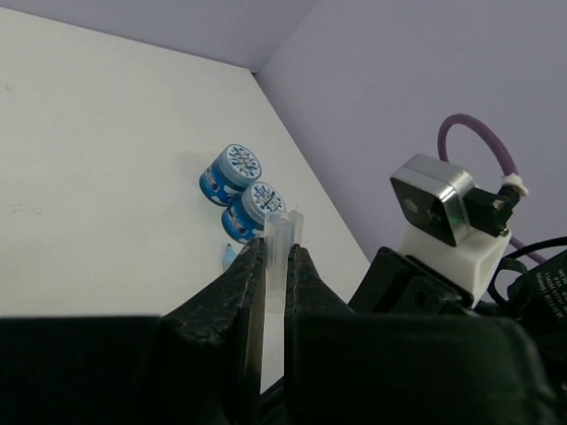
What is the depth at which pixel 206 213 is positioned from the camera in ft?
1.85

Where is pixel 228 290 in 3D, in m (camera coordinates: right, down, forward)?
(-0.013, 0.019, 0.097)

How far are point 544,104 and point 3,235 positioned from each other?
2.461ft

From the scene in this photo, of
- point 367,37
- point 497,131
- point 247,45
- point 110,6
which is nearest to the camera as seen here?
point 110,6

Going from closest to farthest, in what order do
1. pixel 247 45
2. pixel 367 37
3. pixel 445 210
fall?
pixel 445 210
pixel 367 37
pixel 247 45

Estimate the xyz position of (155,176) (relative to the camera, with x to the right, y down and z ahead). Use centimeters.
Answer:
(-17.1, -4.8, 53.8)

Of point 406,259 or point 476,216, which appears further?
point 406,259

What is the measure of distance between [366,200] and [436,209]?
63.0cm

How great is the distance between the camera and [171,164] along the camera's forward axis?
573mm

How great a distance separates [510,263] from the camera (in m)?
0.25

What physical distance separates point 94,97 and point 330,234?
1.471ft

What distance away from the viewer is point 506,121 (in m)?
0.66

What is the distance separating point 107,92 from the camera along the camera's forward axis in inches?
22.19

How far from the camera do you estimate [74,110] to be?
50.8cm

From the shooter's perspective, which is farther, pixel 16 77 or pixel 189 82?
pixel 189 82

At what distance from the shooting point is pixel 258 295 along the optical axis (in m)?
0.10

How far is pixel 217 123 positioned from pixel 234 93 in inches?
5.12

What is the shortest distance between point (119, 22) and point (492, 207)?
2.106 ft

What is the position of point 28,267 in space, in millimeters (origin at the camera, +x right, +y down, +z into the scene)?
(-235, 51, 370)

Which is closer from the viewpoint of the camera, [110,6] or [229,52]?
[110,6]

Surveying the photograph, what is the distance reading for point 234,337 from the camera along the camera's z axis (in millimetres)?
64

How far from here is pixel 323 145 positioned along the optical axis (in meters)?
0.87

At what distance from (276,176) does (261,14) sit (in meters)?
0.33
